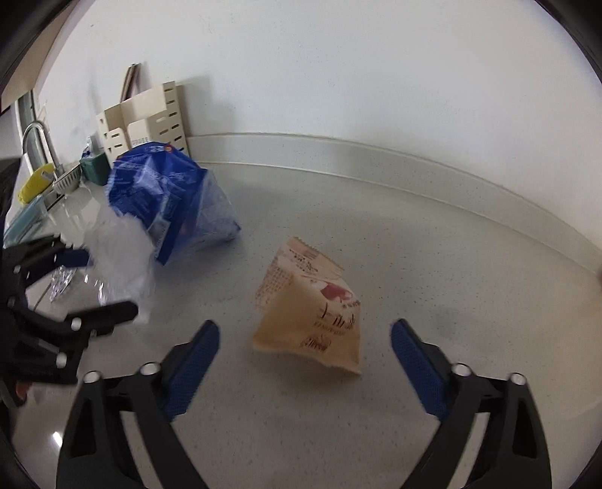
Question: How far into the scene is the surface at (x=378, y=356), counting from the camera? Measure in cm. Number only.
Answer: 13.8

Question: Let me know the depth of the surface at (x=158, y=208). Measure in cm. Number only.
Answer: 17.9

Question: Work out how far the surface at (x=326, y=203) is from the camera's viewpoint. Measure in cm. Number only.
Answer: 25.9

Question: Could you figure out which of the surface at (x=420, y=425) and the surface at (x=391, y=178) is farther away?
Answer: surface at (x=391, y=178)

